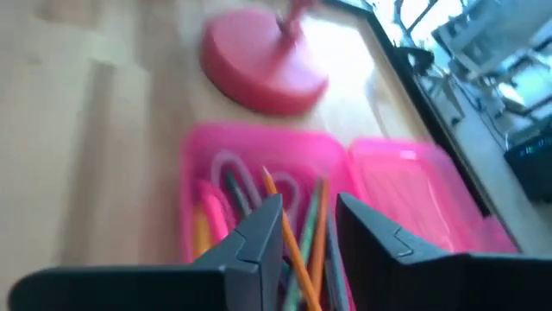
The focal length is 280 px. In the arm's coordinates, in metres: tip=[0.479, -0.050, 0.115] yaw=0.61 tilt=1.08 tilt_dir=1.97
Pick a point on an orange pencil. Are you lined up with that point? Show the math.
Orange pencil: pixel (319, 247)
Where the gripper would land if it went straight down: (240, 276)
Offset right in the picture ≈ 0.054 m
Offset up in the picture ≈ 0.023 m
Picture right, in the arm's axes = (cos(yaw), sin(yaw)) = (cos(0.61), sin(0.61)) = (0.820, 0.573)
Picture up, in the arm's axes = (-sin(yaw), cos(yaw)) = (-0.573, 0.820)
Move = offset right · picture right + offset up · picture up = 0.054 · (0.820, 0.573) + 0.023 · (-0.573, 0.820) = (0.031, 0.050) m
Goal = tip + move = (0.479, -0.050) + (0.031, 0.050) = (0.510, 0.000) m
Length of the move = √(0.031² + 0.050²) = 0.059 m
Lined up (within 0.02 m)? 0.059 ≥ 0.02, so no
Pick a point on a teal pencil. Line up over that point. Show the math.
Teal pencil: pixel (309, 232)
Where the gripper would land if it went straight down: (240, 276)
Offset right in the picture ≈ 0.047 m
Offset up in the picture ≈ 0.033 m
Picture right, in the arm's axes = (cos(yaw), sin(yaw)) = (cos(0.61), sin(0.61)) = (0.820, 0.573)
Picture up, in the arm's axes = (-sin(yaw), cos(yaw)) = (-0.573, 0.820)
Move = offset right · picture right + offset up · picture up = 0.047 · (0.820, 0.573) + 0.033 · (-0.573, 0.820) = (0.020, 0.054) m
Goal = tip + move = (0.479, -0.050) + (0.020, 0.054) = (0.499, 0.004) m
Length of the move = √(0.020² + 0.054²) = 0.058 m
Already lined up (within 0.02 m)? 0.058 ≥ 0.02, so no
